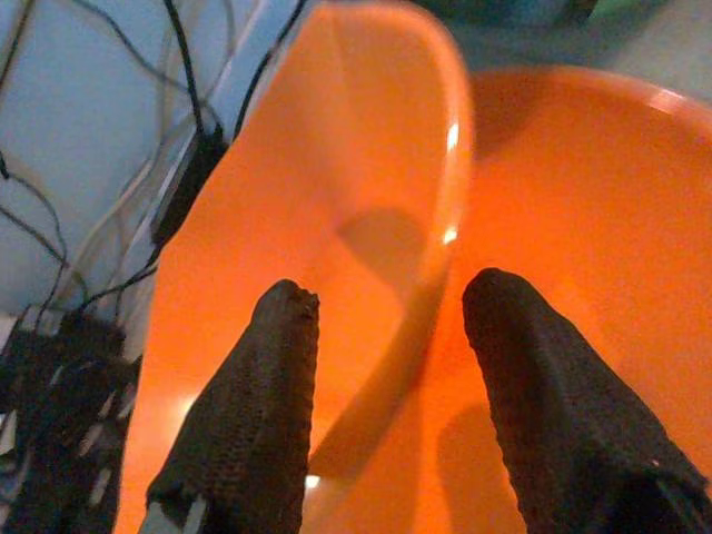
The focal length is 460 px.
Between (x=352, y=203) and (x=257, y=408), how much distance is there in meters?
0.142

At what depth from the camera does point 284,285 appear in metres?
0.098

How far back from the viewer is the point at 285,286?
0.319 feet

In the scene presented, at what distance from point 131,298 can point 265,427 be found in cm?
53.6

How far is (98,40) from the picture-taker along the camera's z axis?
0.385 meters

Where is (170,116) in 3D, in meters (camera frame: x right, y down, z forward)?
(-0.192, -0.159, 0.444)

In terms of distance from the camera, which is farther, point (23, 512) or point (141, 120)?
point (141, 120)

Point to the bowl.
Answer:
(333,166)

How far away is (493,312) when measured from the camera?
8.6 cm

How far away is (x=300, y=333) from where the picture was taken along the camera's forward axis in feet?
0.269

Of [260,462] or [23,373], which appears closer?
[260,462]

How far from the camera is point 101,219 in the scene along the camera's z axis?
19.12 inches

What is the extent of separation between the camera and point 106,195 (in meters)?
0.473

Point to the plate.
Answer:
(601, 199)

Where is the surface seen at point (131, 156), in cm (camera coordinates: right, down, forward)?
(-23.9, -12.3, 45.7)

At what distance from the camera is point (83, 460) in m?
0.348

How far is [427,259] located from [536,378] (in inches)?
1.06

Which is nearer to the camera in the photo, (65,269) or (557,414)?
(557,414)
